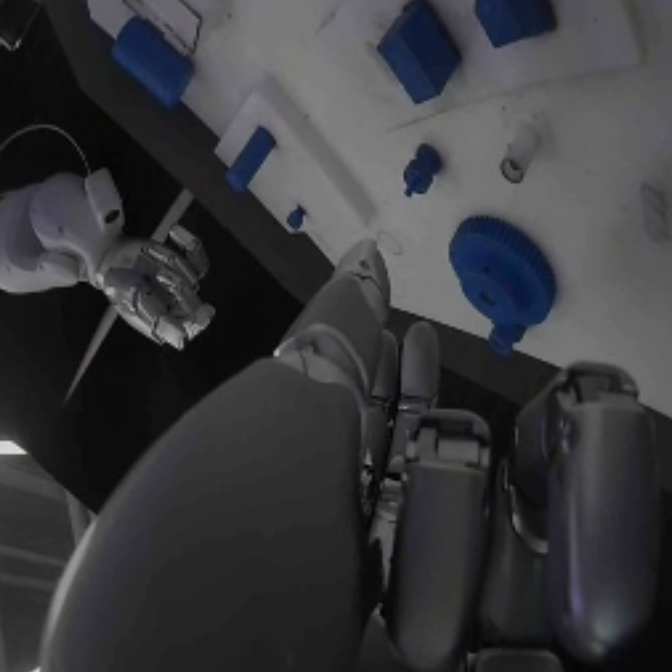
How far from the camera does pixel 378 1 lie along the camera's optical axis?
112 millimetres

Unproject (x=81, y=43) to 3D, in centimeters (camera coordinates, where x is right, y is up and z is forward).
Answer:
(-32.8, 33.7, 36.1)

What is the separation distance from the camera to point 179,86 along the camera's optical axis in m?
0.244

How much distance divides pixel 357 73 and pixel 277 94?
8.2cm

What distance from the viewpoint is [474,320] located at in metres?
0.280

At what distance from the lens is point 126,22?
216 millimetres

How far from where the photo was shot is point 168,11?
0.165 meters

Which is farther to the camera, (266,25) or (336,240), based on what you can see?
(336,240)

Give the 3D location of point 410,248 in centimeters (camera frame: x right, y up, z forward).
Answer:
(5.6, 5.2, 26.9)

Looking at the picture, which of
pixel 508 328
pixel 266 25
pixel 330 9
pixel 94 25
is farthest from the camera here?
pixel 94 25

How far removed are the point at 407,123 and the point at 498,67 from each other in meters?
0.058

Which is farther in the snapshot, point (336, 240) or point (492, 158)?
point (336, 240)

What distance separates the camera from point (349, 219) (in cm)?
27.6

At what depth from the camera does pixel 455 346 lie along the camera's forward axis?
1.170ft

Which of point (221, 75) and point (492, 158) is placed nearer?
point (492, 158)

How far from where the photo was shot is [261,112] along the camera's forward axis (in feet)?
0.740

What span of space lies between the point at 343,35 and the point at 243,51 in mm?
100

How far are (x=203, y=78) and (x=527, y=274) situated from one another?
263 mm

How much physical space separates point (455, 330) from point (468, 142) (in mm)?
197

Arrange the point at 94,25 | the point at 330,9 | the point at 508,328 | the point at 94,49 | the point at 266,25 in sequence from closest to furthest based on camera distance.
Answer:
the point at 330,9 → the point at 266,25 → the point at 508,328 → the point at 94,25 → the point at 94,49

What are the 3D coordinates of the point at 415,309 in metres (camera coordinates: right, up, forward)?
(0.078, 0.021, 0.355)

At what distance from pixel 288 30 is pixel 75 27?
383 millimetres

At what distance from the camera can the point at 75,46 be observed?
37.8 centimetres
